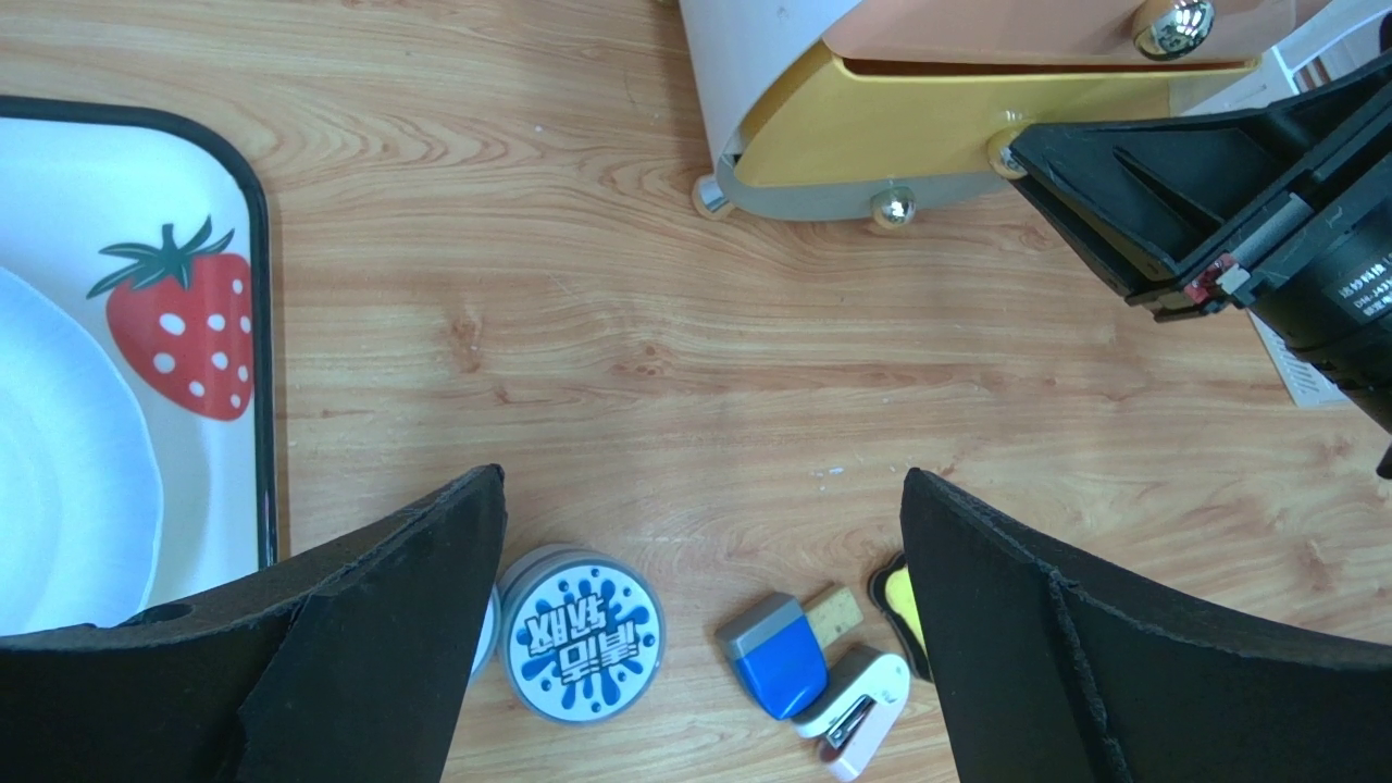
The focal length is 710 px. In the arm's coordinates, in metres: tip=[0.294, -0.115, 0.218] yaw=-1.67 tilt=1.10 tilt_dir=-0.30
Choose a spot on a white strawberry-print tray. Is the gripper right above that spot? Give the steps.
White strawberry-print tray: pixel (179, 196)
Where the gripper would land: (549, 509)
Gap right in the picture: about -0.163 m
Gap up in the picture: about 0.127 m
Picture right, in the arm's axes = (cos(yaw), sin(yaw)) = (cos(-1.67), sin(-1.67)) = (-0.099, -0.995)
Picture up, in the arm's axes = (-sin(yaw), cos(yaw)) = (0.995, -0.099)
Move = gap right * picture right + gap up * picture up = -0.163 * (-0.099, -0.995) + 0.127 * (0.995, -0.099) = (0.143, 0.150) m
Goal = tip + move = (0.294, -0.115) + (0.143, 0.150) = (0.437, 0.035) m
Distance to move = sqrt(0.143^2 + 0.150^2) = 0.207 m
Lined up (within 0.02 m)? 0.207 >= 0.02, so no
